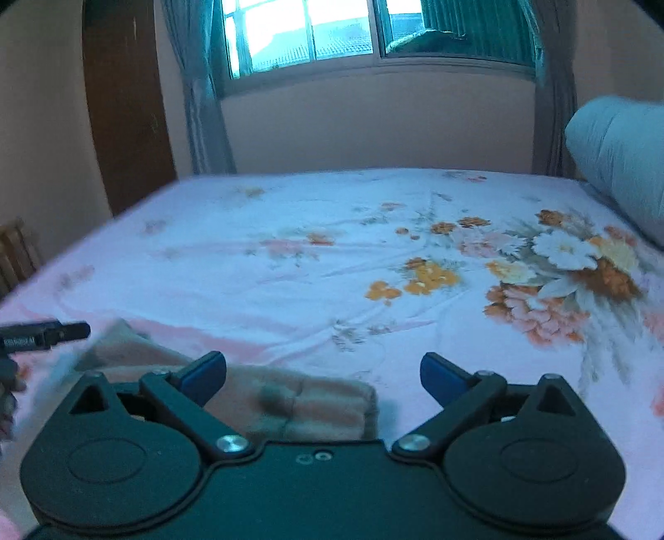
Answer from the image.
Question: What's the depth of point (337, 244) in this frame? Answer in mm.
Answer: 456 mm

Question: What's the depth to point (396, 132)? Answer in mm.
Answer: 1276 mm

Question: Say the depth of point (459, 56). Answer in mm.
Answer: 1047 mm

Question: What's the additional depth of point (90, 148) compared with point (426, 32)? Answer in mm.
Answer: 530 mm

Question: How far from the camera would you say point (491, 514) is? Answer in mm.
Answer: 36 mm

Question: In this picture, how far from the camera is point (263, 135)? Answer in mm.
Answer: 1424 mm

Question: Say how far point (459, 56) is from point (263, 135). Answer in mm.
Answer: 1049 mm

